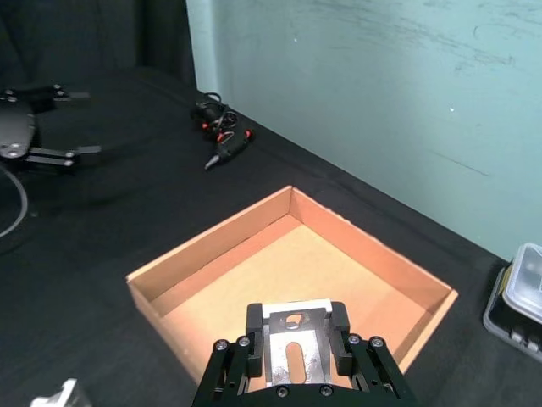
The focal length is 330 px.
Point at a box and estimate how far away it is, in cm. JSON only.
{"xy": [284, 249], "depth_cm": 36.2}
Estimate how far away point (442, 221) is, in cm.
70.9
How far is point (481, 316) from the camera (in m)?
0.318
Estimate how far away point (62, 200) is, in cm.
39.8
